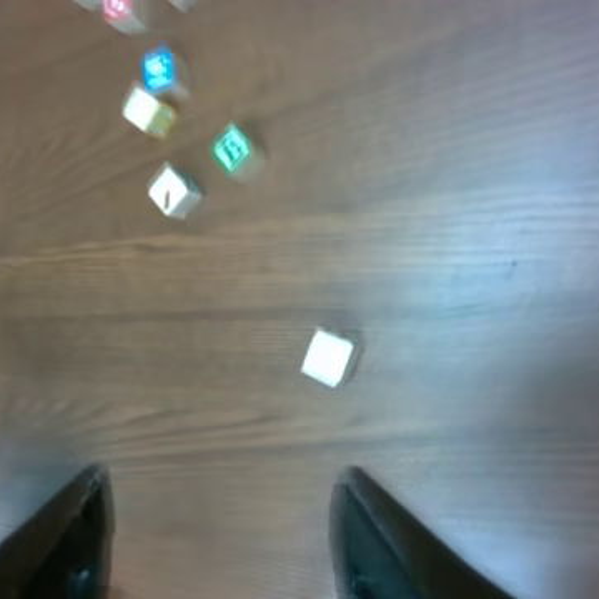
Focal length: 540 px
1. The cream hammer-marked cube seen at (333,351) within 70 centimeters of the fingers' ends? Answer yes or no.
Yes.
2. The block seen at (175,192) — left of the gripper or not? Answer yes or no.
Yes.
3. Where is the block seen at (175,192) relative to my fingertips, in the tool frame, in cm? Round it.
Left: 4 centimeters, down: 4 centimeters, forward: 39 centimeters.
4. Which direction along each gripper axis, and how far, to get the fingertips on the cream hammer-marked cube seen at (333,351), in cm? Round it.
Right: 8 centimeters, down: 13 centimeters, forward: 27 centimeters.
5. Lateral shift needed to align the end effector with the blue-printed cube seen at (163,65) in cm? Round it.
Left: 5 centimeters.
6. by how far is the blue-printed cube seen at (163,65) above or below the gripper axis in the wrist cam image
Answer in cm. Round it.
Up: 6 centimeters.
